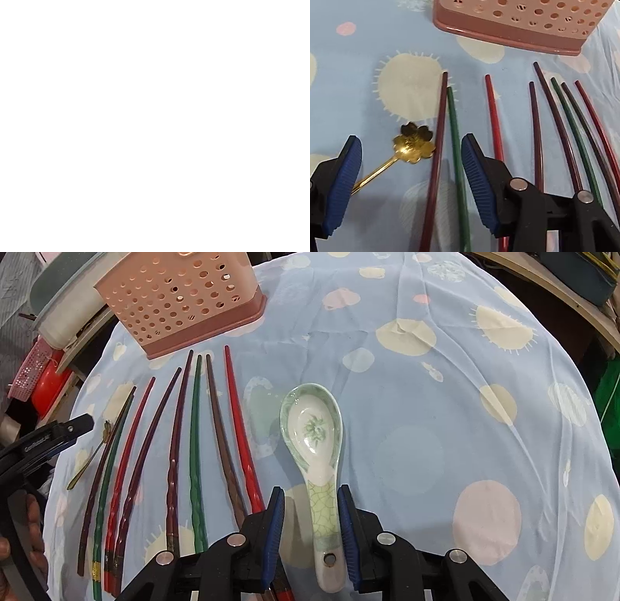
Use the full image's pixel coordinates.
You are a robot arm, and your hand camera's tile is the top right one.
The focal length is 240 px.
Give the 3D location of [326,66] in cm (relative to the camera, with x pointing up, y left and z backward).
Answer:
(4.6, 11.2, -16.5)

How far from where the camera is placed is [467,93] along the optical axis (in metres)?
0.195

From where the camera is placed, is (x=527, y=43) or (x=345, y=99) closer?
(x=345, y=99)

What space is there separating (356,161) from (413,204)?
5.7 centimetres

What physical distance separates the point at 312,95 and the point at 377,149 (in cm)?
6.7

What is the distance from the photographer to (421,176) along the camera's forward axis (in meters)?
0.157

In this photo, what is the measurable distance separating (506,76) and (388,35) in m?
0.115

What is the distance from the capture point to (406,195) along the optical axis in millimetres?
149

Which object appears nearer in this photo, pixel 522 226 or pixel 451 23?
pixel 522 226

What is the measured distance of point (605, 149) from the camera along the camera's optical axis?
213mm

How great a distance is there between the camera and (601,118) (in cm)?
22.9

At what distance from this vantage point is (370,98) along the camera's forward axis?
0.167m

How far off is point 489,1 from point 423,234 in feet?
0.631

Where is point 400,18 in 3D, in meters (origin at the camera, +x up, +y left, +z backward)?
(0.105, 0.061, -0.209)

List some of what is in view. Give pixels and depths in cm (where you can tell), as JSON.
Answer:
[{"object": "maroon chopstick", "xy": [437, 155], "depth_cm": 16.6}, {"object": "green chopstick", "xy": [456, 154]}, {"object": "gold flower-shaped spoon", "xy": [413, 144], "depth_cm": 16.3}]

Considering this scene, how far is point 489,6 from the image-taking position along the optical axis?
0.195 meters

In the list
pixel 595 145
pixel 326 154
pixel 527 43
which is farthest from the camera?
pixel 527 43

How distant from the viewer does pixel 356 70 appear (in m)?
0.172
